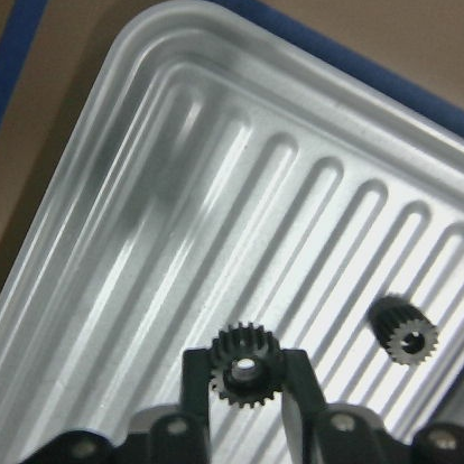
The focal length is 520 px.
Q1. the small black bearing gear at (247, 358) how wide
A1. 2.0 centimeters

Q2. Need depth of the small black bearing gear at (247, 358) from the camera.
A2. 14.8 centimeters

